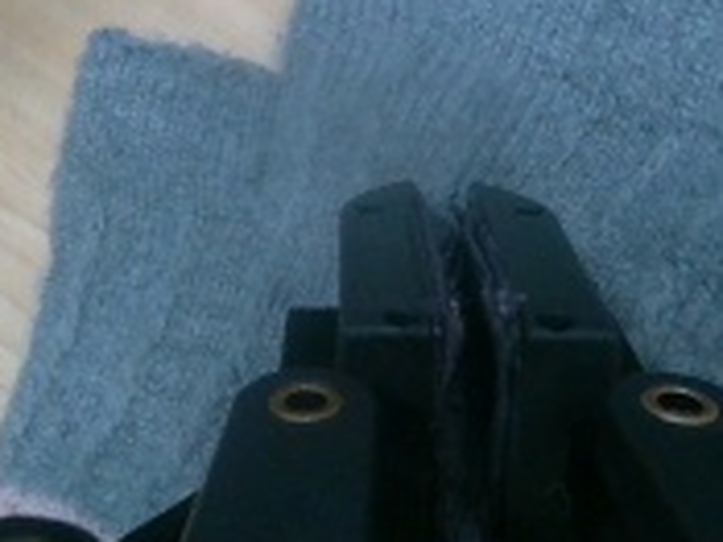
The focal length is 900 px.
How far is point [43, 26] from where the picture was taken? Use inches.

8.7in

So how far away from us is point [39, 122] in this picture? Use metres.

0.208m

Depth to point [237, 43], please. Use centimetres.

21.9cm

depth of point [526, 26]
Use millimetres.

118mm

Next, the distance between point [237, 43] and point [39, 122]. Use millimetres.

51mm

